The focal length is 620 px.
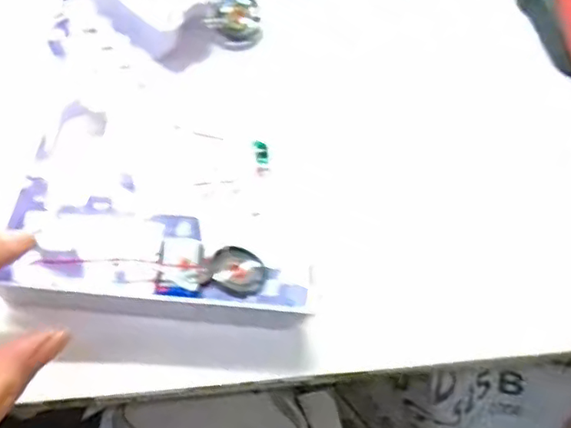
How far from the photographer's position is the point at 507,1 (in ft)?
1.20

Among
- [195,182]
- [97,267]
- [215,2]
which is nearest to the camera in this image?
[97,267]

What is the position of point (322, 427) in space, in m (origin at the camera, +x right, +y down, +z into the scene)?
(0.032, 0.191, 0.557)

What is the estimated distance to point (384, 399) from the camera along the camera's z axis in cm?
80.4

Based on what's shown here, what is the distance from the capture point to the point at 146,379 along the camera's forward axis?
0.876ft

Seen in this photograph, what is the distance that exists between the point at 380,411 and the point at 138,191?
579 millimetres

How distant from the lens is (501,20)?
1.190ft

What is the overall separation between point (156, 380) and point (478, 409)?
55.1 centimetres

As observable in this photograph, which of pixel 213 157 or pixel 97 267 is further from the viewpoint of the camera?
pixel 213 157

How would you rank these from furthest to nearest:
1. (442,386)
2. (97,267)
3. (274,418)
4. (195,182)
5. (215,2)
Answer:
1. (442,386)
2. (274,418)
3. (215,2)
4. (195,182)
5. (97,267)

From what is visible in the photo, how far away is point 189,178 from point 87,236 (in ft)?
0.18

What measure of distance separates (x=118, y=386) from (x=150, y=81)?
0.15 m

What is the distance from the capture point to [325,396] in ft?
1.87

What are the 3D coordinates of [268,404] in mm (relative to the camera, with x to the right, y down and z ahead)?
(-14, 146, 474)

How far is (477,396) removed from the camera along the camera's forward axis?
2.350ft

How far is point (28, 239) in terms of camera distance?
21.1 centimetres

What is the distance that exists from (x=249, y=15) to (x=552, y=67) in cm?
16.9

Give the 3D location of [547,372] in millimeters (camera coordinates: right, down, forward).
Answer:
(288, 176, 714)

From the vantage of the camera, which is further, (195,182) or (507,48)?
(507,48)

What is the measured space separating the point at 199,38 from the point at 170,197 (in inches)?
3.88

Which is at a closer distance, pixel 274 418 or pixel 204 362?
pixel 204 362

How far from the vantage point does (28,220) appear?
26.2 centimetres

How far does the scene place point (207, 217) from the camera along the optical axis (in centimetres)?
27.8
